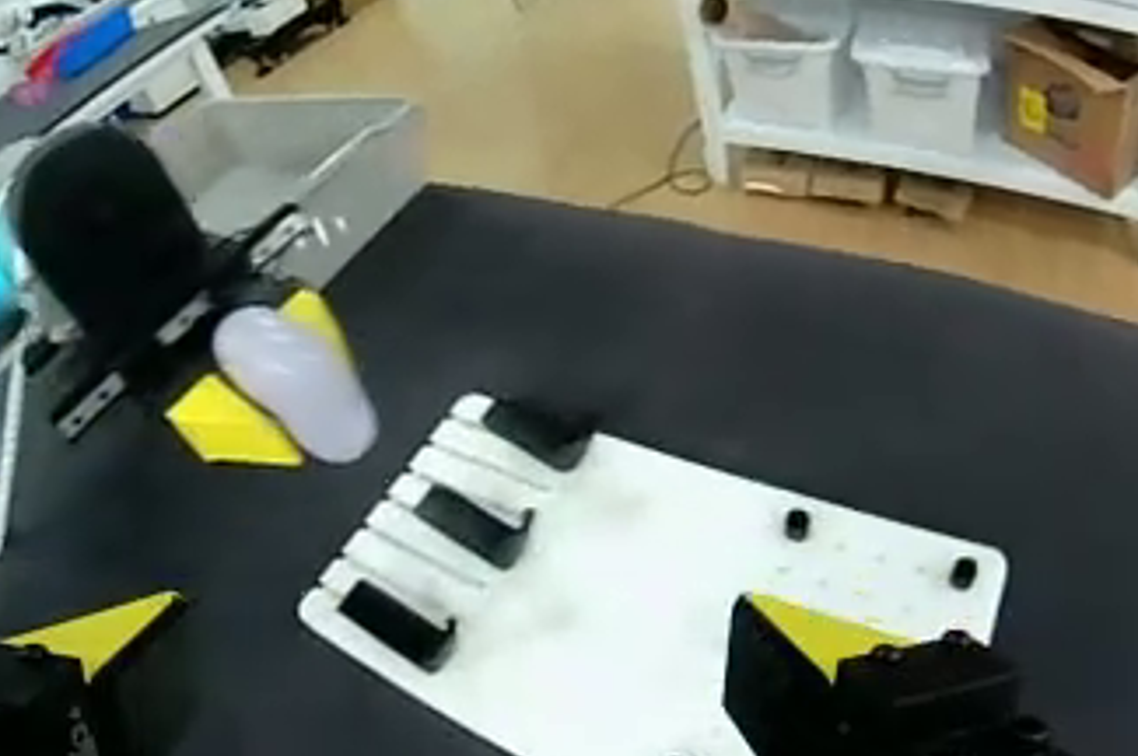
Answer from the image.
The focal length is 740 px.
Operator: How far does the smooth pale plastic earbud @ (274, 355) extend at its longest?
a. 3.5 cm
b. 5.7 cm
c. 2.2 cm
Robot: b. 5.7 cm
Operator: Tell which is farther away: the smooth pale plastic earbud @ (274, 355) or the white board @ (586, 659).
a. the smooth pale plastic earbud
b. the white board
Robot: b. the white board
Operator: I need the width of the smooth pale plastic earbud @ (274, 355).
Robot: 2.8 cm
